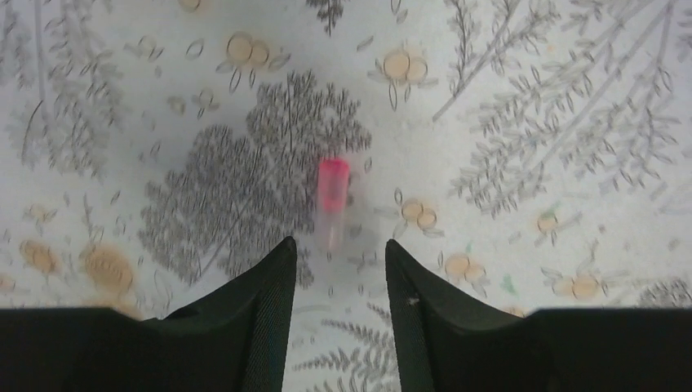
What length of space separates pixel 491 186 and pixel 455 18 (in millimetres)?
67

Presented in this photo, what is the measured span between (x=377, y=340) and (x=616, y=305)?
0.119m

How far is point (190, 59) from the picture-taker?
0.136 m

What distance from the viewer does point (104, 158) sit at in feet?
0.522

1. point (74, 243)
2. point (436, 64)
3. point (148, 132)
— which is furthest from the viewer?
point (74, 243)

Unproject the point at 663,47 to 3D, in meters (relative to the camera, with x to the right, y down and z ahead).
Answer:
(0.109, -0.052, 0.120)

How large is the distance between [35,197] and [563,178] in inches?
9.64

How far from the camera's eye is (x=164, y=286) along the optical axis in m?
0.189

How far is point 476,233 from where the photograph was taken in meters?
0.157

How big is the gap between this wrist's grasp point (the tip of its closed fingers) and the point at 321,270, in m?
0.032

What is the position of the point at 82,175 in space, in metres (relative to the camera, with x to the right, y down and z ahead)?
(-0.126, -0.012, 0.164)

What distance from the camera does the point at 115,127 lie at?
0.499 ft

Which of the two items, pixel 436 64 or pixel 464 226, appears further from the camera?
pixel 464 226

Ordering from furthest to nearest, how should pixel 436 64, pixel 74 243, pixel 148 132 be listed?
pixel 74 243
pixel 148 132
pixel 436 64

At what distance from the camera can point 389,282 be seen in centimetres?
12.6

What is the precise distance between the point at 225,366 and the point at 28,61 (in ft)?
0.536

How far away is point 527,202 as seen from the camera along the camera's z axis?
5.85 inches

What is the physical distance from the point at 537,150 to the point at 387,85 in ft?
0.214

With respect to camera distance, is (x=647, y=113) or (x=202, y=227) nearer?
(x=647, y=113)

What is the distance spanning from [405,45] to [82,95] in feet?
0.445

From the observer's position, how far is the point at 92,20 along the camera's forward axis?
0.134m

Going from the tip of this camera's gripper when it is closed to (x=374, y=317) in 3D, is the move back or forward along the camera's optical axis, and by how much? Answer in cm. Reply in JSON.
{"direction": "forward", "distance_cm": 3.5}

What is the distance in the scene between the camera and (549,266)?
0.528 feet

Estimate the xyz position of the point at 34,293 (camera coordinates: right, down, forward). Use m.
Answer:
(-0.182, 0.054, 0.201)

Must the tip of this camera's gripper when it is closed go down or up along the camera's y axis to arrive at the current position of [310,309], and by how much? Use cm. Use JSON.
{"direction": "down", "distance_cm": 3.9}

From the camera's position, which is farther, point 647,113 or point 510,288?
point 510,288

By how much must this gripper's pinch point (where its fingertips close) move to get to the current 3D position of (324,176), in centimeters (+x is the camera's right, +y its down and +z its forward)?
(-0.8, -2.9, 0.2)
